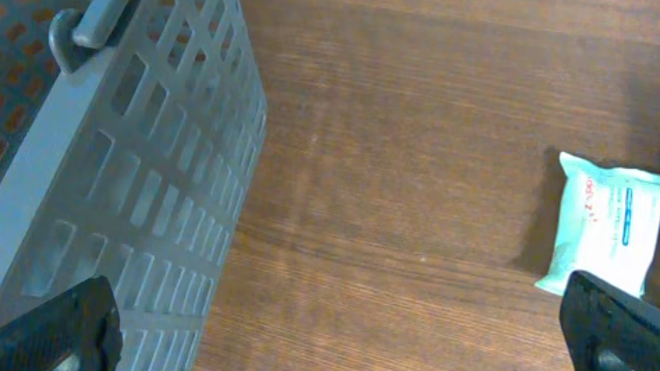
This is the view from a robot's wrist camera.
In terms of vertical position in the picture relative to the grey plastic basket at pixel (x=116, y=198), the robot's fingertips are further down.
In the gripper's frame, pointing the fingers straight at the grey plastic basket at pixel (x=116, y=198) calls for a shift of 9.8 cm to the left and 3.6 cm down.
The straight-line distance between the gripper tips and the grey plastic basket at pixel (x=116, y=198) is 13.9 cm.
